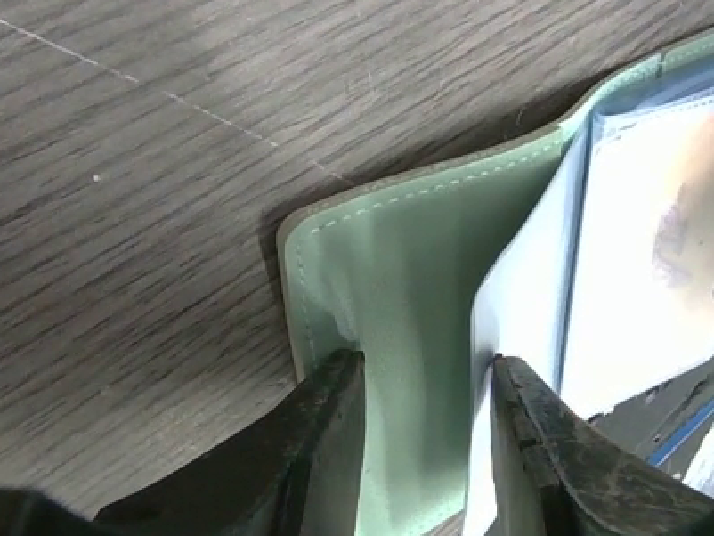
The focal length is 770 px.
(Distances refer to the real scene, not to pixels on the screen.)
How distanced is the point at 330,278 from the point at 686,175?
0.095 m

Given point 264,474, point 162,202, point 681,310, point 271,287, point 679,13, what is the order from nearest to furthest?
point 264,474 < point 162,202 < point 271,287 < point 679,13 < point 681,310

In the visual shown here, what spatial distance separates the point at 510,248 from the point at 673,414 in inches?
6.53

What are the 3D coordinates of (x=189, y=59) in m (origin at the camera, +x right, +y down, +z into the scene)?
(-0.022, -0.028, 0.105)

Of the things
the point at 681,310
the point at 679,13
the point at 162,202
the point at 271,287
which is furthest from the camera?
the point at 681,310

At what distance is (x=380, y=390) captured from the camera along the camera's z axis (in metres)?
0.161

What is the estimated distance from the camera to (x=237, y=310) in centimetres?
13.1

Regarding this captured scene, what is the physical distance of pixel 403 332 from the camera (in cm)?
15.7

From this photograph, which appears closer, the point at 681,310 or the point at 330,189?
the point at 330,189

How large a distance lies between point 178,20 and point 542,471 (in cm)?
7.2

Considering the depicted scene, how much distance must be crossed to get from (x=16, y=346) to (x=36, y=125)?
32mm

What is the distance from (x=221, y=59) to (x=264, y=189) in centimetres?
2.2

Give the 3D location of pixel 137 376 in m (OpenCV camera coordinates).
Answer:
(-0.034, 0.017, 0.125)

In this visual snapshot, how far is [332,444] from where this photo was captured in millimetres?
102

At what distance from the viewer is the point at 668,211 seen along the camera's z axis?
0.588 feet

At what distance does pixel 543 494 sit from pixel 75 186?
0.071 meters

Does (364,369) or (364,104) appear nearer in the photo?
(364,104)

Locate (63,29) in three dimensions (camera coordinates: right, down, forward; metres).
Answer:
(-0.034, -0.028, 0.094)

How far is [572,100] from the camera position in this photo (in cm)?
15.8

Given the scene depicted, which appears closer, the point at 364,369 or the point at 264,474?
the point at 264,474

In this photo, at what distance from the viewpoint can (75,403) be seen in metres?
0.120

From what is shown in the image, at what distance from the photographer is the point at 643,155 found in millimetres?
165

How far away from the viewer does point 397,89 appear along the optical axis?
0.129 meters
